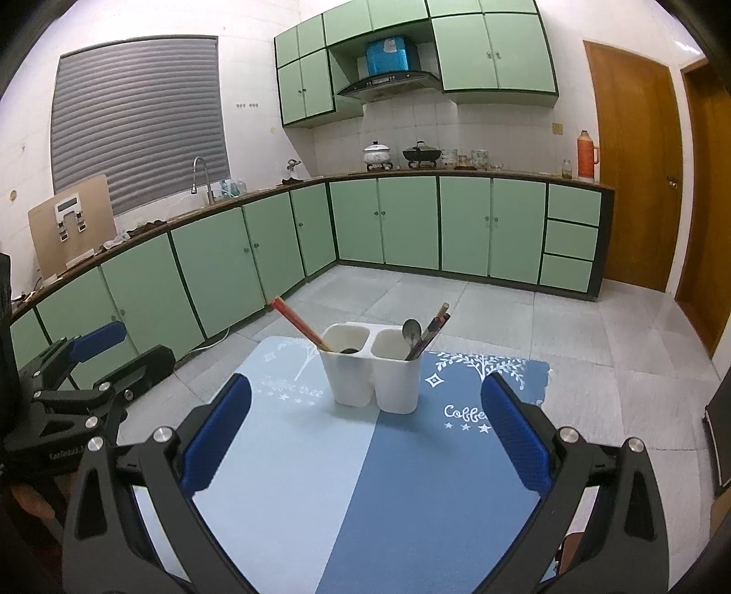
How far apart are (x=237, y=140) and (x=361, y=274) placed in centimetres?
159.2

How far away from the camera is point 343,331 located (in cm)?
44.5

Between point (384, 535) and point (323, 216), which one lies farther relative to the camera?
point (323, 216)

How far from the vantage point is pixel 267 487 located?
0.312 metres

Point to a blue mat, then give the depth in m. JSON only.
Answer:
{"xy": [365, 479], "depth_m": 0.323}

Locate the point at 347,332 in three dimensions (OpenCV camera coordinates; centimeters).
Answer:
(-3.1, 5.3, 44.4)

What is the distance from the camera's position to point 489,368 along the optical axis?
0.481 meters

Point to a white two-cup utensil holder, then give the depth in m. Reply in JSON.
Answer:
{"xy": [373, 370], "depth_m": 0.390}

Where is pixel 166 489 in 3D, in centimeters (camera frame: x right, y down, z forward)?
(-5.2, 4.9, 4.5)

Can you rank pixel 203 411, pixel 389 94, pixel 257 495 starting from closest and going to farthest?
pixel 203 411, pixel 257 495, pixel 389 94

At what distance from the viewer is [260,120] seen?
2.037 metres

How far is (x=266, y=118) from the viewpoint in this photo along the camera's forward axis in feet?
6.837

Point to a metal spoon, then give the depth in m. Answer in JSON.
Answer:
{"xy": [411, 333], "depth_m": 0.407}

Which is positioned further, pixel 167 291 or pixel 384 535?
pixel 167 291

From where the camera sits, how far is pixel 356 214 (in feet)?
7.208

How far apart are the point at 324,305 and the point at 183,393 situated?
1.066 m

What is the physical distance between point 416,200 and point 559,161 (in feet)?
4.046

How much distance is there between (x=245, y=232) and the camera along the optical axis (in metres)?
1.599

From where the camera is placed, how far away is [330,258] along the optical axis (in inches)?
95.40

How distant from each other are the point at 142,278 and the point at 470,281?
210.0 cm
